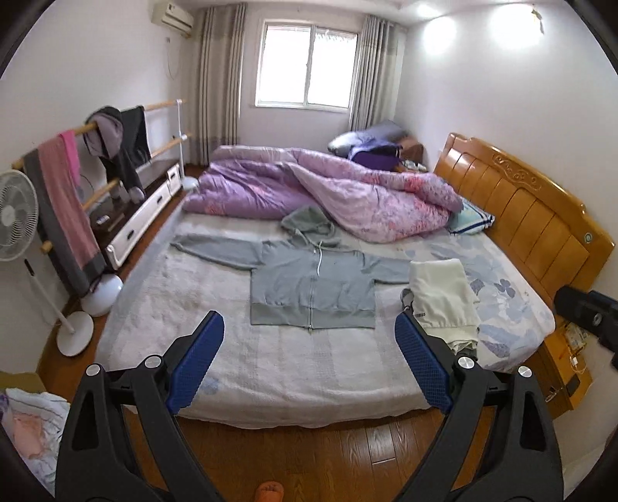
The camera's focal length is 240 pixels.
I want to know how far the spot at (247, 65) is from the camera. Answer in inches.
99.0 in
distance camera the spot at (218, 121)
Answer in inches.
113.2 in
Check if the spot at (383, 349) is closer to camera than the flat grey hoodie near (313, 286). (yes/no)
Yes
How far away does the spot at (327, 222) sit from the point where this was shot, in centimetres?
119.1 cm
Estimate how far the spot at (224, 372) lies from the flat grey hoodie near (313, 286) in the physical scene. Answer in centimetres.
44.4 cm
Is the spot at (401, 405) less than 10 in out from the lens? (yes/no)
No
